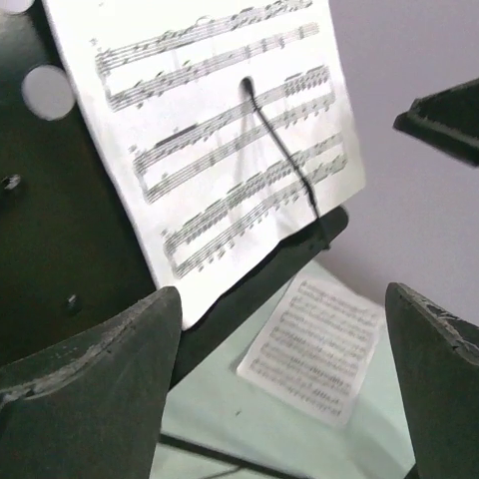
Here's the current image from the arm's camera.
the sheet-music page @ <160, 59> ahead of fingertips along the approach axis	5.4 inches
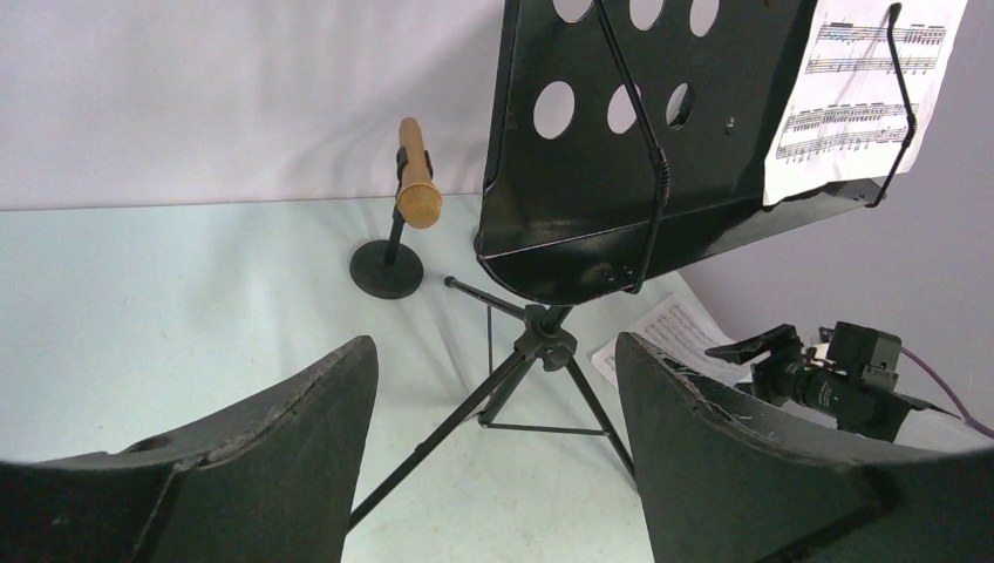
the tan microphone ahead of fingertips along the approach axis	13.4 inches
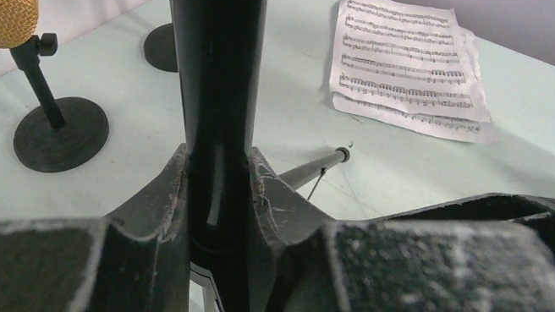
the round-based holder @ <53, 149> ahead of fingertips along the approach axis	6.1 inches
